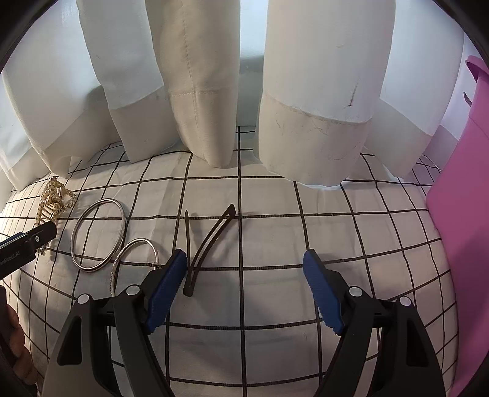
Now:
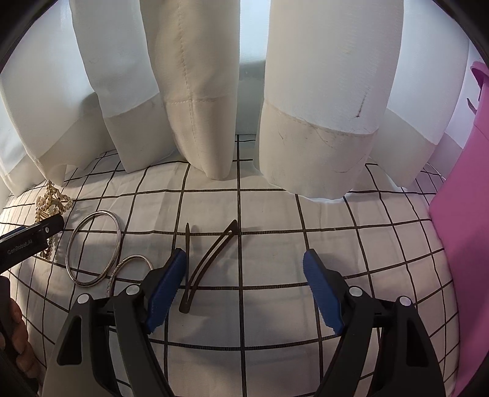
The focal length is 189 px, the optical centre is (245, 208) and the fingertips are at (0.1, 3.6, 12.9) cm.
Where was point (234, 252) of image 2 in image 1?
[234, 235]
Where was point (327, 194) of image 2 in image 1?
[324, 182]
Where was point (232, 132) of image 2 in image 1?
[233, 123]
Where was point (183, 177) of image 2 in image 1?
[186, 166]
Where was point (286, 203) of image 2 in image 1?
[285, 189]
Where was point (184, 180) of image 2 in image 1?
[186, 168]
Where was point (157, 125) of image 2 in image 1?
[161, 116]
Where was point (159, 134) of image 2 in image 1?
[163, 125]
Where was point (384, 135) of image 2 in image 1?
[380, 126]
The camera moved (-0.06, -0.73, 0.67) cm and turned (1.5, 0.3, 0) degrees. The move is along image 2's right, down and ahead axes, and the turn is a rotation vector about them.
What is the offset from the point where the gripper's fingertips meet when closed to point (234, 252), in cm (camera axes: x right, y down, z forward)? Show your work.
In image 1: (234, 235)
Lens distortion: too large to triangulate
Depth by eye ≈ 12.1 cm
Right of the camera = (x - centre x) * depth / focal length = (234 - 245) * 12.1 / 189 = -0.7 cm
Down from the camera = (y - centre y) * depth / focal length = (252 - 208) * 12.1 / 189 = 2.8 cm
Offset = (right, down, depth) - fingertips = (-0.7, 2.8, 12.1) - (0.1, 3.6, 12.9) = (-0.8, -0.8, -0.8) cm
Between the fingers? yes
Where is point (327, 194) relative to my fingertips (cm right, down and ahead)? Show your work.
In image 1: (324, 182)
Lens distortion: small
With the camera's turn undone = (324, 182) rotated by (-1.5, -0.3, 0) degrees = (323, 187)
Shift in y = 187 - 194 = -7 px, too small to triangulate
Depth by eye ≈ 13.9 cm
Right of the camera ≈ 6.5 cm
Down from the camera ≈ -1.1 cm
Offset = (right, down, depth) - fingertips = (6.5, -1.1, 13.9) - (0.1, 3.6, 12.9) = (6.4, -4.7, 1.0) cm
Between the fingers? no
